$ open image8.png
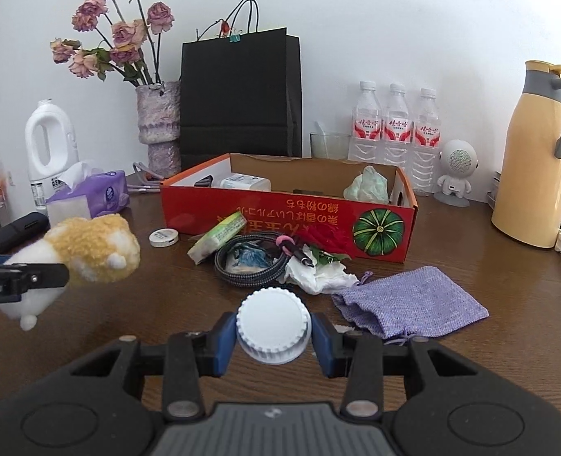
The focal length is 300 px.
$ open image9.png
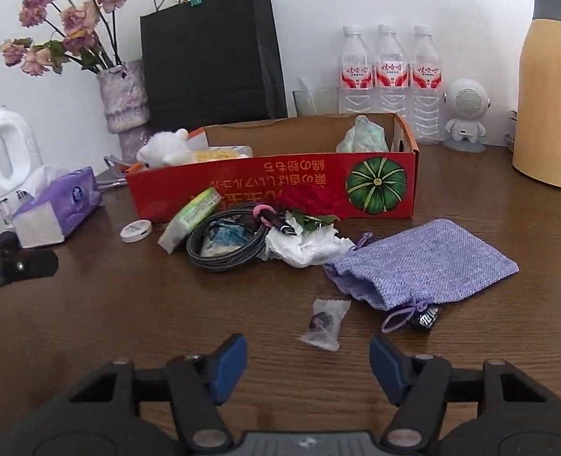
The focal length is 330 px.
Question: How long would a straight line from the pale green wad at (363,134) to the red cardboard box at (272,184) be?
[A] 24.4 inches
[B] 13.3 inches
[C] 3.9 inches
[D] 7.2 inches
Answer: D

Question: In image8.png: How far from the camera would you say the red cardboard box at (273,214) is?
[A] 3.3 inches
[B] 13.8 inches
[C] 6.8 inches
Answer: B

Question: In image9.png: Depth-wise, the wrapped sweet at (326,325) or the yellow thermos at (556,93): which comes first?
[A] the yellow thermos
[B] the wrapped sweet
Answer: B

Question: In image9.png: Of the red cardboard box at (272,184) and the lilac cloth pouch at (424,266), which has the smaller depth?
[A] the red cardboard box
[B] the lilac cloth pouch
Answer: B

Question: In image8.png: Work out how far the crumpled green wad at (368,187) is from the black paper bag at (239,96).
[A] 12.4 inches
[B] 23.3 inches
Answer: A

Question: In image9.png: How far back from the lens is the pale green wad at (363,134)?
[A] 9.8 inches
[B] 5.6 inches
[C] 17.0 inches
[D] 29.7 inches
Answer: C

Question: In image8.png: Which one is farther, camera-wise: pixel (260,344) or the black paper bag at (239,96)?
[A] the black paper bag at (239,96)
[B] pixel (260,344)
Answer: A

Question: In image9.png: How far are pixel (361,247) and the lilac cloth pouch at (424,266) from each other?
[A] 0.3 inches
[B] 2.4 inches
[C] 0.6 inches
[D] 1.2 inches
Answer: B

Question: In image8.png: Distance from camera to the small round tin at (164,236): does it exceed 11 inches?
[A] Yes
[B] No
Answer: A

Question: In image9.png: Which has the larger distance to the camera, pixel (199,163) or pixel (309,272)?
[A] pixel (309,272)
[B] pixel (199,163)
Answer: B

